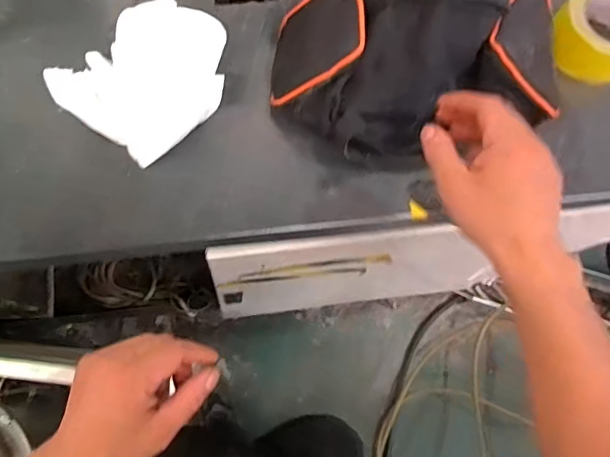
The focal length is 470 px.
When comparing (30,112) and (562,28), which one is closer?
(30,112)

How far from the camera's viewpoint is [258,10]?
60.1 cm

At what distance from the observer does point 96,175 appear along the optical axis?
1.625ft

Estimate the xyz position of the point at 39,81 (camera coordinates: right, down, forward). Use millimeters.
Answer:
(-314, -174, 511)

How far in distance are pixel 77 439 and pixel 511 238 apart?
0.34 metres

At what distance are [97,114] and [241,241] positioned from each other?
22.1 cm

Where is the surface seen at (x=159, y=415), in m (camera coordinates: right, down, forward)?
(-0.107, 0.135, 0.336)

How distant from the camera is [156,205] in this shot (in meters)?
0.50

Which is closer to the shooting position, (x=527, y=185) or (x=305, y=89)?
(x=527, y=185)

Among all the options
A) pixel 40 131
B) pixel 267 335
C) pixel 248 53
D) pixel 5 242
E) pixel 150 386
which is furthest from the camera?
pixel 267 335

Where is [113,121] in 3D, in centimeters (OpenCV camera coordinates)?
(-21.9, -12.3, 50.9)

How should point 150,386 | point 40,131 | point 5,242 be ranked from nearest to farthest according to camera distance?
point 150,386 → point 5,242 → point 40,131

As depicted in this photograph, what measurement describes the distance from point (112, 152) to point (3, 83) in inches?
6.33

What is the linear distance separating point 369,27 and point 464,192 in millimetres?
235

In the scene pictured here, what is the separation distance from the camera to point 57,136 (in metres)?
0.50

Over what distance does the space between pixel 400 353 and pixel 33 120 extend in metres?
1.22

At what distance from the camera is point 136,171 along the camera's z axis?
1.655ft

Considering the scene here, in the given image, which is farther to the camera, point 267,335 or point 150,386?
point 267,335

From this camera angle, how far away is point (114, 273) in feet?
4.19

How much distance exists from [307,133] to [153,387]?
0.34 meters

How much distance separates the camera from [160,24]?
509 mm

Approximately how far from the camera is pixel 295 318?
4.688ft

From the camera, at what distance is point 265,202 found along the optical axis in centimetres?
52.1
